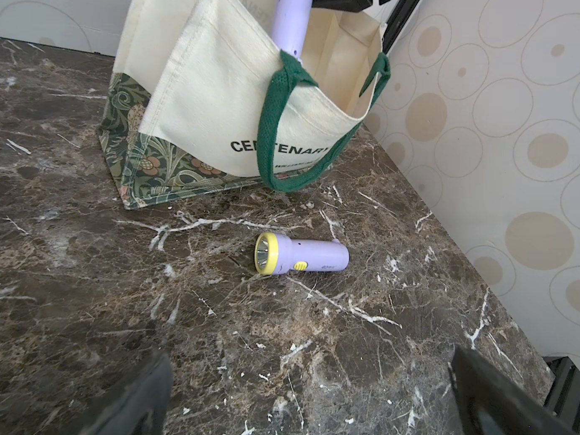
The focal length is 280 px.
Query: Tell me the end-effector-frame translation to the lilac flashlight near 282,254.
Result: Left by 3.1 centimetres, then down by 9.8 centimetres, then forward by 19.5 centimetres
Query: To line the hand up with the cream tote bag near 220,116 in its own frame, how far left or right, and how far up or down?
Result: Left by 8.1 centimetres, then up by 4.1 centimetres
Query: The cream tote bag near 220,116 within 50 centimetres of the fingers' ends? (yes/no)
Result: Yes
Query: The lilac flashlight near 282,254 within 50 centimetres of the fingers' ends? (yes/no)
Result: Yes
